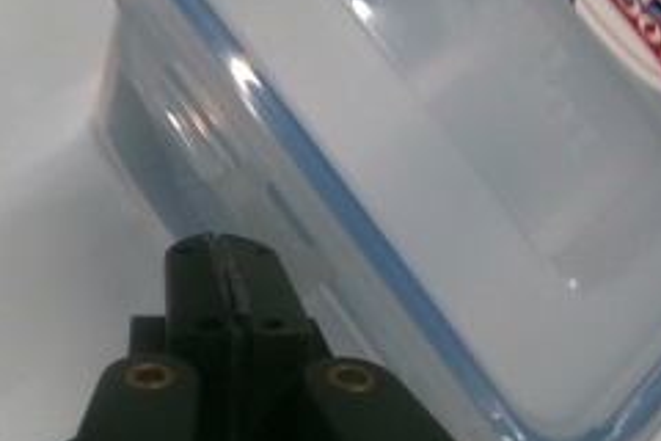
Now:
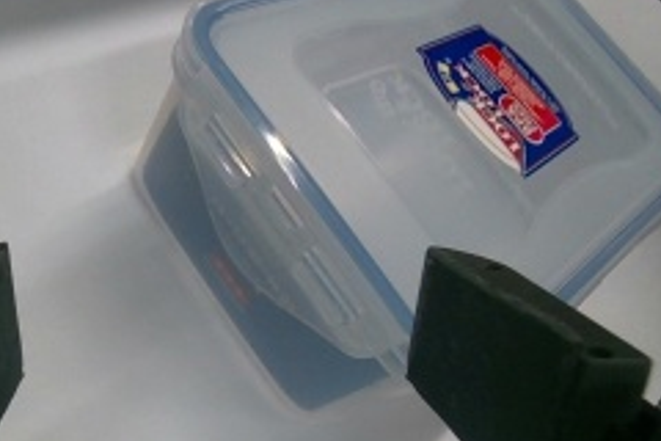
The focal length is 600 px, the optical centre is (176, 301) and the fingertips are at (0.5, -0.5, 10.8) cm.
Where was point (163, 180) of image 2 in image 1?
[127, 135]
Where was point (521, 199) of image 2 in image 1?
out of view
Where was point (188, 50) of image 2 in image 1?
out of view
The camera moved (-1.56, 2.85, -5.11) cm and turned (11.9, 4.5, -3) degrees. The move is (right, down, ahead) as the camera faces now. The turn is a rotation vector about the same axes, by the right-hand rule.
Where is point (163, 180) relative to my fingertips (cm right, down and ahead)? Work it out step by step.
Same point in image 1: (127, 135)
Lens distortion: small
Corrected for the turn = (127, 135) rotated by (-11.9, -4.5, 3) degrees = (87, 259)
Shift in y = 259 - 180 = 79 px
Pixels from centre = 259 - 301 = -42 px
Depth = (focal length · move down - pixels from centre · move ahead) / shift = (600 · 2.85 - (-42) · (-5.11)) / 79 = (1710 - 214.62) / 79 = 1495.38 / 79 = 18.9 cm
Right of the camera = (x - centre x) · depth / focal length = (163 - 176) · 18.9 / 600 = -0.4 cm
Down from the camera = (y - centre y) · depth / focal length = (180 - 301) · 18.9 / 600 = -3.8 cm
Offset = (right, down, depth) - fingertips = (-0.4, -3.8, 18.9) - (0.5, -0.5, 10.8) = (-0.9, -3.3, 8.1) cm
Between the fingers? no
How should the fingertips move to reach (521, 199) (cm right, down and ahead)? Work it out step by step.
Same point in image 1: out of view, so can't triangulate
Depth ≈ 16.7 cm
Right of the camera = (x - centre x) · depth / focal length = (521 - 176) · 16.7 / 600 = 9.6 cm
Down from the camera = (y - centre y) · depth / focal length = (199 - 301) · 16.7 / 600 = -2.8 cm
Offset = (right, down, depth) - fingertips = (9.6, -2.8, 16.7) - (0.5, -0.5, 10.8) = (9.1, -2.3, 5.9) cm
Between the fingers? no
